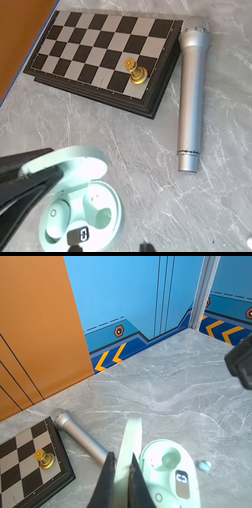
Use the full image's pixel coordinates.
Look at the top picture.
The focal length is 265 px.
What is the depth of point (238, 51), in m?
0.414
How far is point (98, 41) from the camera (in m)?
0.513
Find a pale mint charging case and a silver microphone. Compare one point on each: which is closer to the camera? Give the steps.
Pale mint charging case: pixel (111, 228), depth ≈ 16.0 cm
Silver microphone: pixel (191, 94), depth ≈ 38.9 cm
Compare the depths: 16.0 < 38.9
Closer: pale mint charging case
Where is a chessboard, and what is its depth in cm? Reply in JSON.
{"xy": [100, 52], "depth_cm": 49.7}
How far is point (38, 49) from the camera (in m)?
0.593
